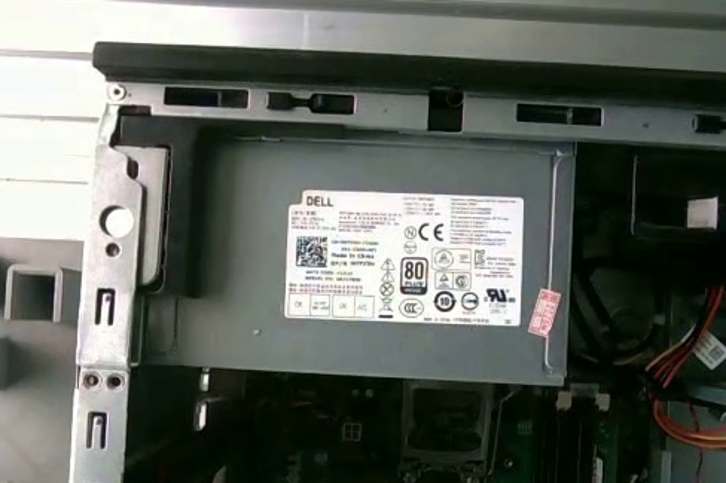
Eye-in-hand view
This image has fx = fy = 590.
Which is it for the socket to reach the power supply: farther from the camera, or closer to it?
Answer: closer
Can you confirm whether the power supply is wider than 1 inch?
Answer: Yep.
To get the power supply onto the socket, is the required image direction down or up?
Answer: down
